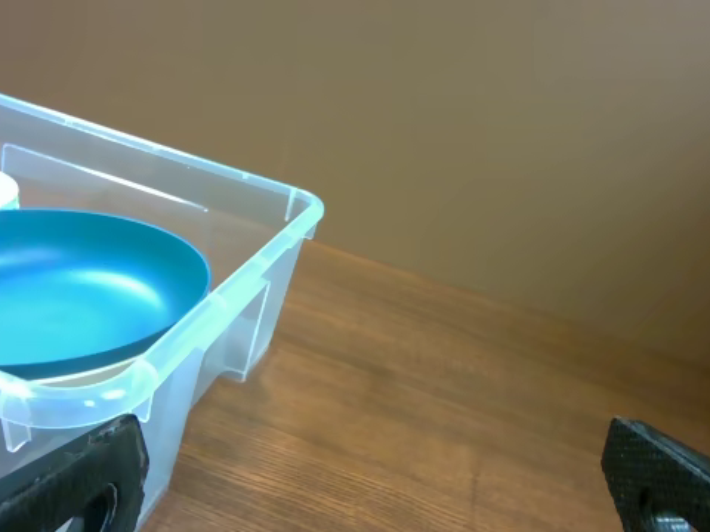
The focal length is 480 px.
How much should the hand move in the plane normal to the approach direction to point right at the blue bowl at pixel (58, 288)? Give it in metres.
Move the gripper 0.256 metres to the left and 0.099 metres down.
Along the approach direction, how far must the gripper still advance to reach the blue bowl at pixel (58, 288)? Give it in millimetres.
I'd say 253 millimetres.
